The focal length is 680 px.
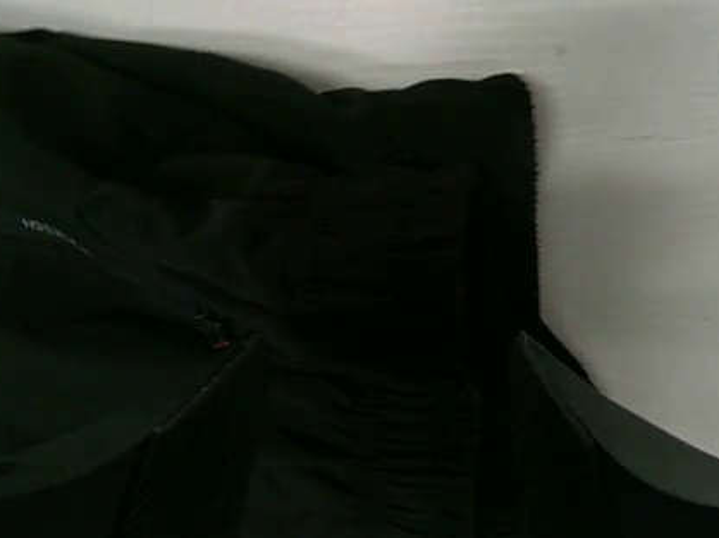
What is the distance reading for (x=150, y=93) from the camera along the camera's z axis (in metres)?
0.196

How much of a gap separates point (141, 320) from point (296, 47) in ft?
0.333

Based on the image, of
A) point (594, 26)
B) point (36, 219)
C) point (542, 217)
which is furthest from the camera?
point (36, 219)

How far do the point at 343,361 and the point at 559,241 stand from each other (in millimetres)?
71

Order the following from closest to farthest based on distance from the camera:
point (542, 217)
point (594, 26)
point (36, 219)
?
point (594, 26)
point (542, 217)
point (36, 219)

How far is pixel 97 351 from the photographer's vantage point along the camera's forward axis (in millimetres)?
227

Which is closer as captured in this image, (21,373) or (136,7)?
(136,7)

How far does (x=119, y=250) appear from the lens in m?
0.203

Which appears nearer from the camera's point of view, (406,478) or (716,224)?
(716,224)

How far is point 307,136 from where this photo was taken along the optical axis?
7.34 inches

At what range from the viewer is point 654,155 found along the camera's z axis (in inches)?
6.69

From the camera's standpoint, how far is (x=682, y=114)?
0.535 feet

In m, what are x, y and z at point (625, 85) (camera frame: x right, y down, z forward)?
(0.067, -0.046, 0.164)

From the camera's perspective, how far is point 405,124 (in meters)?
0.177

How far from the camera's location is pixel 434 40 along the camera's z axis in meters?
0.172

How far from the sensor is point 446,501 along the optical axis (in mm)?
198

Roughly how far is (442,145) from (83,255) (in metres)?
0.118

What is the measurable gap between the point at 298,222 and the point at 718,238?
114 mm

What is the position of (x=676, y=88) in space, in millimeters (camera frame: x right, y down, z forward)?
(79, -45, 160)

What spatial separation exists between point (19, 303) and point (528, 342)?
17.7cm

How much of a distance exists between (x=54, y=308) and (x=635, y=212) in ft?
0.610

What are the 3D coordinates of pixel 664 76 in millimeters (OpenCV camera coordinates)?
(75, -48, 160)
